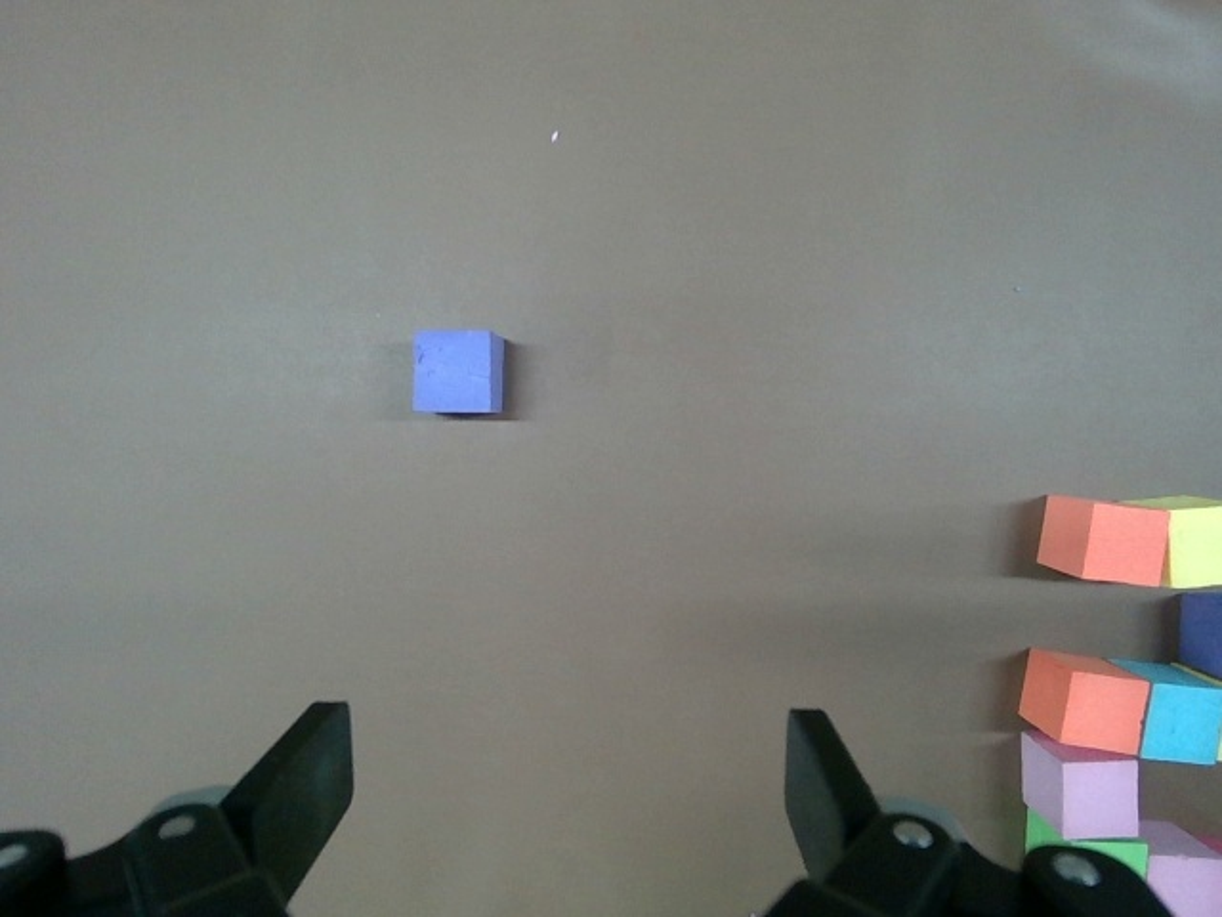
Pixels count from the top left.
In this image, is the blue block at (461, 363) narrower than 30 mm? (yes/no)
No.
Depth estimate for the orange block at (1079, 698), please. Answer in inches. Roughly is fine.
That's 23 in.
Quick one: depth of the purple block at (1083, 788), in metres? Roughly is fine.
Depth: 0.58 m.
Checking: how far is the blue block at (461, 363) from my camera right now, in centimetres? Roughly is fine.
Looks like 56 cm.
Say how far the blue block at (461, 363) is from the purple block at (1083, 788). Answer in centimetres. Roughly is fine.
Somewhere around 59 cm.
